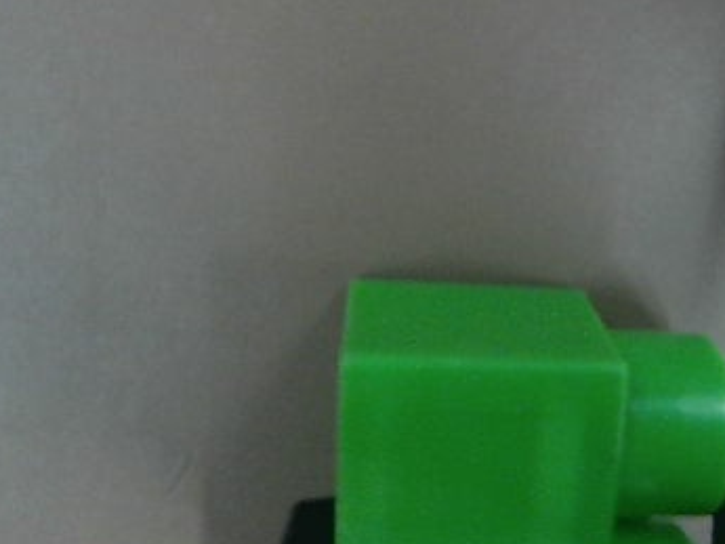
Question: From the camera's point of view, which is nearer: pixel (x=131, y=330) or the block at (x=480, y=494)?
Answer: The block at (x=480, y=494).

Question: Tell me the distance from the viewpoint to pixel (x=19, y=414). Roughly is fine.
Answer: Roughly 167 mm from the viewpoint.

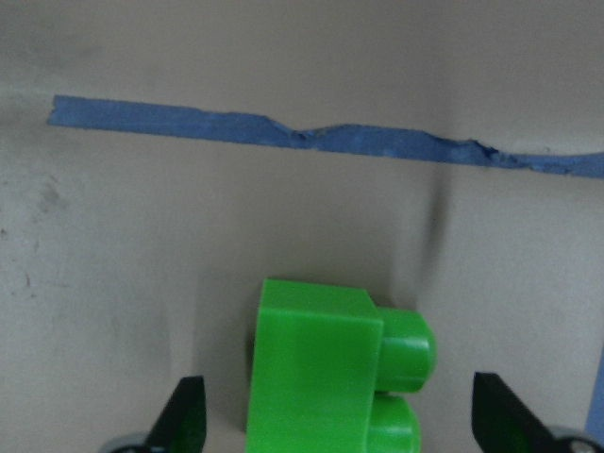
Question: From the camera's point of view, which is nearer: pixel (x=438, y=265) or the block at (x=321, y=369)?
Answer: The block at (x=321, y=369).

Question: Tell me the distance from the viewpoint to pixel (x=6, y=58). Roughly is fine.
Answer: Roughly 145 mm from the viewpoint.

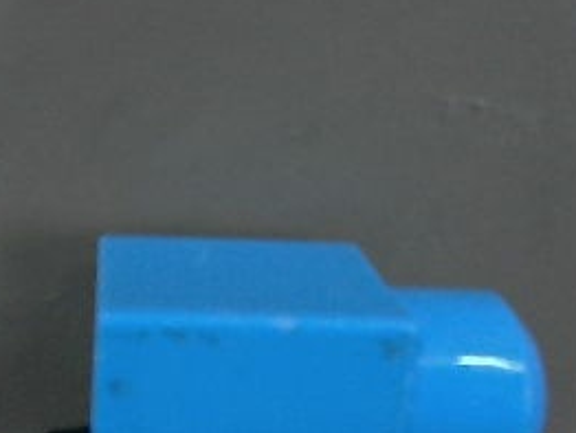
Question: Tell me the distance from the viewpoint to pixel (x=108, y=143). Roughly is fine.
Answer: Roughly 144 mm from the viewpoint.

